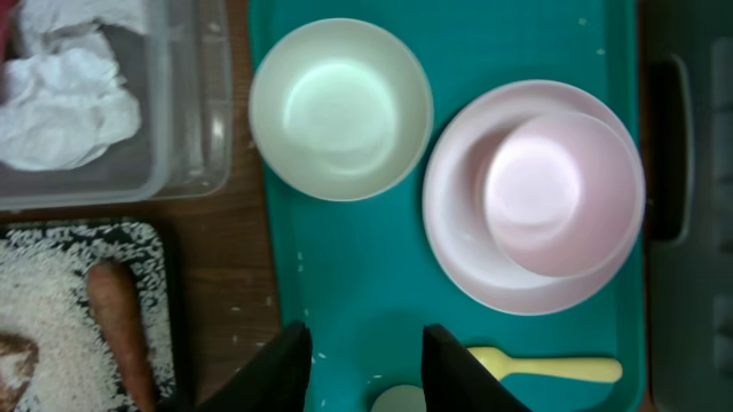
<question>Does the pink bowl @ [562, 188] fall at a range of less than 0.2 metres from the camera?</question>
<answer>nope</answer>
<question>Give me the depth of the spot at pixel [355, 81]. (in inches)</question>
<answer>about 11.3 inches</answer>
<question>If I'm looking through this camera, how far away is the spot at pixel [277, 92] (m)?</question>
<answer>about 0.267 metres</answer>
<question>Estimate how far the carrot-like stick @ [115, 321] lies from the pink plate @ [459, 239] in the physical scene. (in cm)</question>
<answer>about 26.3 centimetres</answer>
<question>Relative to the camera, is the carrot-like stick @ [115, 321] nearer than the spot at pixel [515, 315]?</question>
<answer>yep</answer>
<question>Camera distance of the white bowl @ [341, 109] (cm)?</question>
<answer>about 28.9 centimetres</answer>
